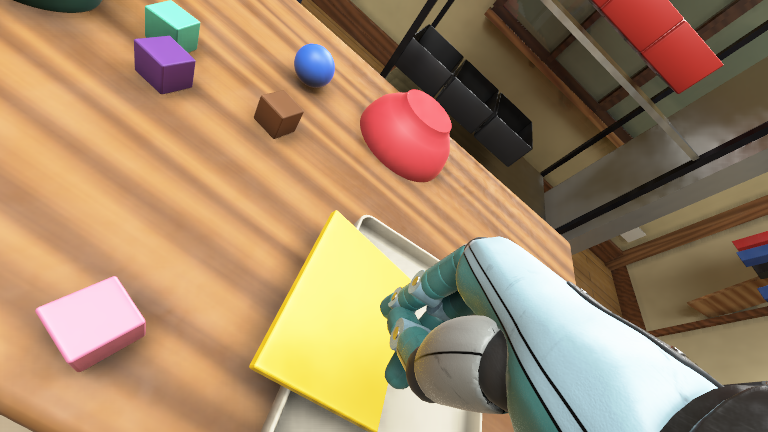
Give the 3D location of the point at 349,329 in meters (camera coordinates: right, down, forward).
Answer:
(-0.031, 0.103, 0.274)

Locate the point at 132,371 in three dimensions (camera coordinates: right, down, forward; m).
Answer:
(-0.172, 0.106, 0.207)

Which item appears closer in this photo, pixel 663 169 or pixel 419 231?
pixel 419 231

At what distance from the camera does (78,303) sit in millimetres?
182

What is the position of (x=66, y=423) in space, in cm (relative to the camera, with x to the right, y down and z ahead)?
(-18.9, 12.4, 18.1)

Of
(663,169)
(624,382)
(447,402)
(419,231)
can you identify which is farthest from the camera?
(663,169)

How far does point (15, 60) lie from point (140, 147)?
119 mm

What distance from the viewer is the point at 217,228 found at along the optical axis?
0.287 m

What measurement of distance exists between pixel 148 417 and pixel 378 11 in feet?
8.057

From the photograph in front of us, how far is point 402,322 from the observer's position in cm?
16.0

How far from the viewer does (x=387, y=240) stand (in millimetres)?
386

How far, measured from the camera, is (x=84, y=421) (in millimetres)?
185

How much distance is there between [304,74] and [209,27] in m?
0.139

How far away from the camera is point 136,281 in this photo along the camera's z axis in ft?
0.765

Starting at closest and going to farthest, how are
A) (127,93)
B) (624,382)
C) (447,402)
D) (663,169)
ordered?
(624,382)
(447,402)
(127,93)
(663,169)

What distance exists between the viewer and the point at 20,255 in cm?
20.6

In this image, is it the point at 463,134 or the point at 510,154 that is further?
the point at 463,134

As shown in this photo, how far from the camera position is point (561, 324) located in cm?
7.6

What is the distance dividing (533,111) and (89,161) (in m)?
2.411

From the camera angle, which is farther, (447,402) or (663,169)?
(663,169)

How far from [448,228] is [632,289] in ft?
8.877

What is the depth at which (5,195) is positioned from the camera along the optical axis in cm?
21.7

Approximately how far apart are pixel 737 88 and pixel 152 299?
1.814 m
